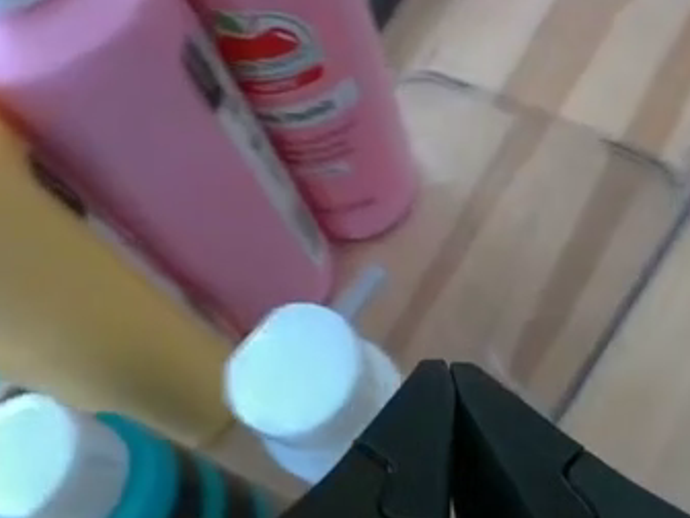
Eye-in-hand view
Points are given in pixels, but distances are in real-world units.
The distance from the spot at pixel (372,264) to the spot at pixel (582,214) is 8 cm.
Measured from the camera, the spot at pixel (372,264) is 25 cm away.
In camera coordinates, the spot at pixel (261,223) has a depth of 20 cm.
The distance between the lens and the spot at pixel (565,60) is 28 cm.
